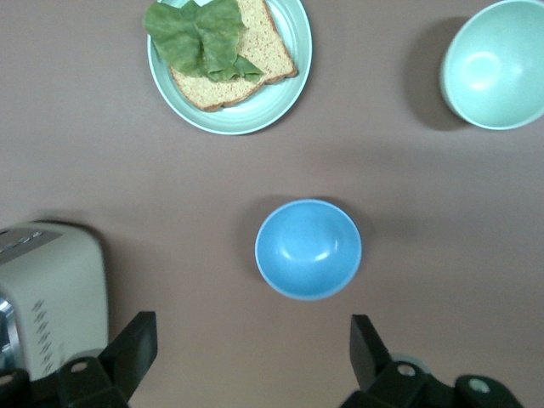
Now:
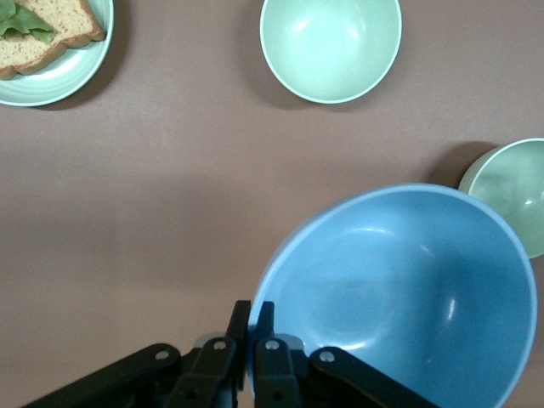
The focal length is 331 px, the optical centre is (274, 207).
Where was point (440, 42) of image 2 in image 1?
out of view
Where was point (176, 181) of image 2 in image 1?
[344, 192]
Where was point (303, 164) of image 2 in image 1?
[455, 176]
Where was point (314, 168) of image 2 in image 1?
[466, 179]
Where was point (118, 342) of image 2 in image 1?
[284, 328]
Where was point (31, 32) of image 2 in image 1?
[244, 75]
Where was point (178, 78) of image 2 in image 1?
[352, 105]
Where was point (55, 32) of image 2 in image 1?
[261, 74]
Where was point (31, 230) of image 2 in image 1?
[220, 235]
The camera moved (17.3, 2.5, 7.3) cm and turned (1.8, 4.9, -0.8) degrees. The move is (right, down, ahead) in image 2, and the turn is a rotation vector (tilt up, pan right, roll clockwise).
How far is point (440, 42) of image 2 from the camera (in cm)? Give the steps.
In image 1: out of view, so can't triangulate
Depth ≈ 36.7 cm
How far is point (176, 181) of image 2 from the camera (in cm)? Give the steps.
In image 1: (344, 192)
Lens distortion: small
With the camera's turn undone = (344, 192) rotated by (-1.8, -4.9, 0.8) degrees = (315, 203)
Parallax in x = 315 − 176 = 139 px
Pixels from centre = 315 − 274 = 41 px
Depth = (focal length × move right − pixels from centre × move ahead) ÷ parallax = (331 × 17.3 − 41 × 7.3) ÷ 139 = (5726.3 − 299.3) ÷ 139 = 5427 ÷ 139 = 39.0 cm
